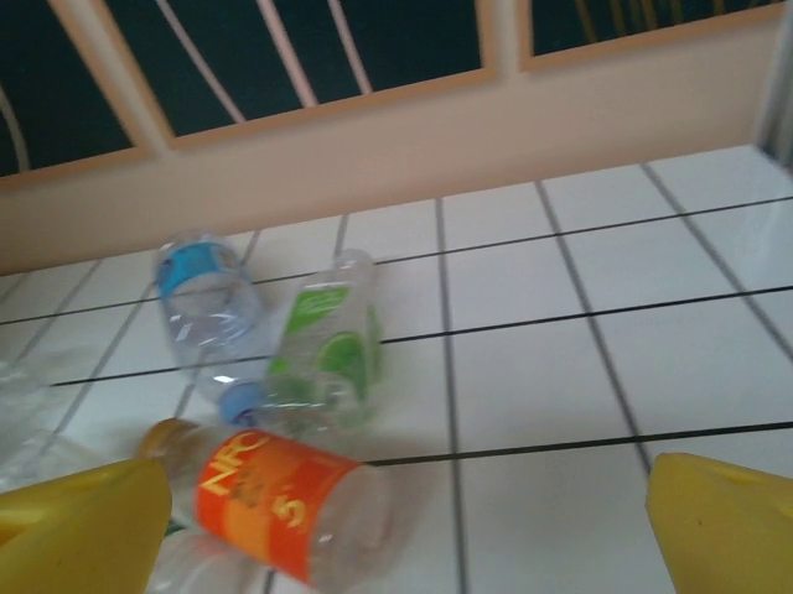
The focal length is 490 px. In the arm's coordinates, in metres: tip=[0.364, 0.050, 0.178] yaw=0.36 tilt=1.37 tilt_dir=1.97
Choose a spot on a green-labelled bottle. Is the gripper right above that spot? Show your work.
Green-labelled bottle: at (325, 353)
Going straight down, the gripper lands: below the picture
Offset right in the picture ≈ -0.069 m
Offset up in the picture ≈ 0.157 m
Picture right, in the arm's axes = (cos(yaw), sin(yaw)) = (cos(0.36), sin(0.36)) = (0.936, 0.352)
Picture up, in the arm's axes = (-sin(yaw), cos(yaw)) = (-0.352, 0.936)
Move = offset right · picture right + offset up · picture up = -0.069 · (0.936, 0.352) + 0.157 · (-0.352, 0.936) = (-0.120, 0.123) m
Target = tip + move = (0.364, 0.050) + (-0.120, 0.123) = (0.244, 0.173) m
Distance to move = √((-0.120)² + 0.123²) = 0.172 m
Lined up (within 0.02 m)? 0.172 ≥ 0.02, so no
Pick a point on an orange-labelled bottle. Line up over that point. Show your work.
Orange-labelled bottle: at (280, 501)
Going straight down, the gripper lands: below the picture
Offset right in the picture ≈ -0.079 m
Offset up in the picture ≈ 0.064 m
Picture right, in the arm's axes = (cos(yaw), sin(yaw)) = (cos(0.36), sin(0.36)) = (0.936, 0.352)
Picture up, in the arm's axes = (-sin(yaw), cos(yaw)) = (-0.352, 0.936)
Move = offset right · picture right + offset up · picture up = -0.079 · (0.936, 0.352) + 0.064 · (-0.352, 0.936) = (-0.096, 0.032) m
Target = tip + move = (0.364, 0.050) + (-0.096, 0.032) = (0.268, 0.082) m
Distance to move = √((-0.096)² + 0.032²) = 0.101 m
Lined up already (within 0.02 m)? 0.101 ≥ 0.02, so no
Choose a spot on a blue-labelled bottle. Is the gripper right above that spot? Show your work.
Blue-labelled bottle: at (205, 290)
Going straight down, the gripper lands: below the picture
Offset right in the picture ≈ -0.167 m
Offset up in the picture ≈ 0.236 m
Picture right, in the arm's axes = (cos(yaw), sin(yaw)) = (cos(0.36), sin(0.36)) = (0.936, 0.352)
Picture up, in the arm's axes = (-sin(yaw), cos(yaw)) = (-0.352, 0.936)
Move = offset right · picture right + offset up · picture up = -0.167 · (0.936, 0.352) + 0.236 · (-0.352, 0.936) = (-0.239, 0.162) m
Target = tip + move = (0.364, 0.050) + (-0.239, 0.162) = (0.125, 0.212) m
Distance to move = √((-0.239)² + 0.162²) = 0.289 m
Lined up (within 0.02 m)? 0.289 ≥ 0.02, so no
